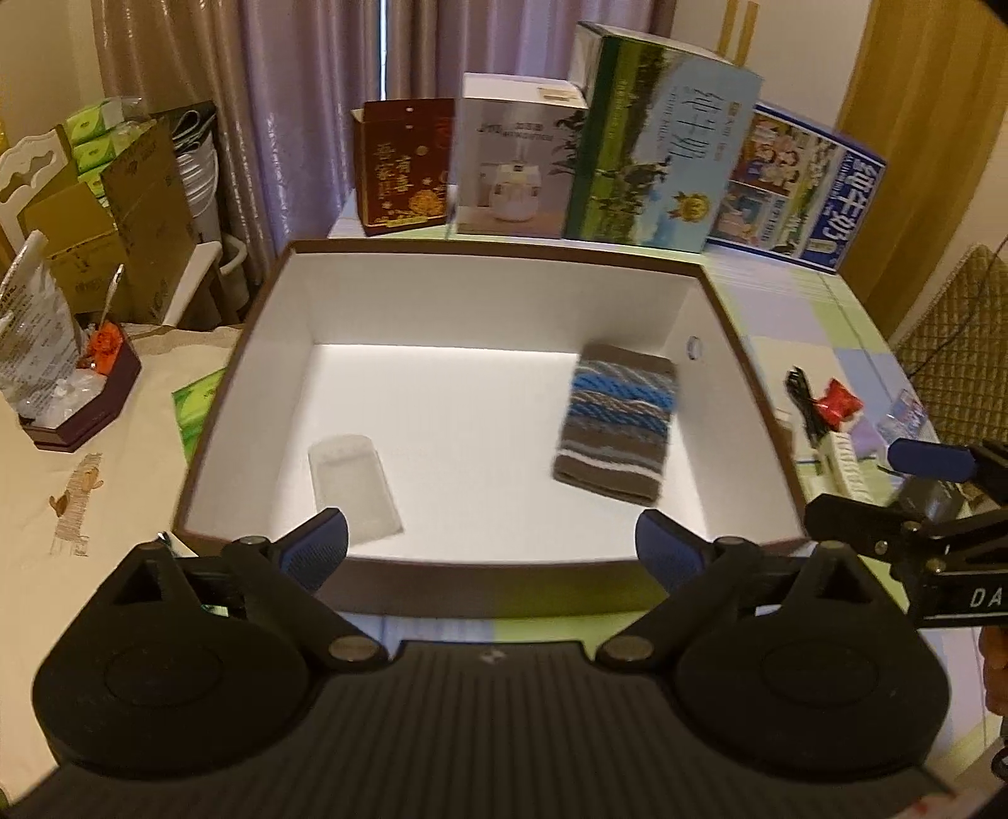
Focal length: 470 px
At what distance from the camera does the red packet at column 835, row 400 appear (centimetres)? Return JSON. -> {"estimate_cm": 41.0}
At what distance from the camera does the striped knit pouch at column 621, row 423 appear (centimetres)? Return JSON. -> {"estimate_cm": 36.8}
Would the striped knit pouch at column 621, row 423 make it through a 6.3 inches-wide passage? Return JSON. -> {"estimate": true}
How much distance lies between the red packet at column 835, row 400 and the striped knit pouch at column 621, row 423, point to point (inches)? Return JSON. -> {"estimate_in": 10.6}
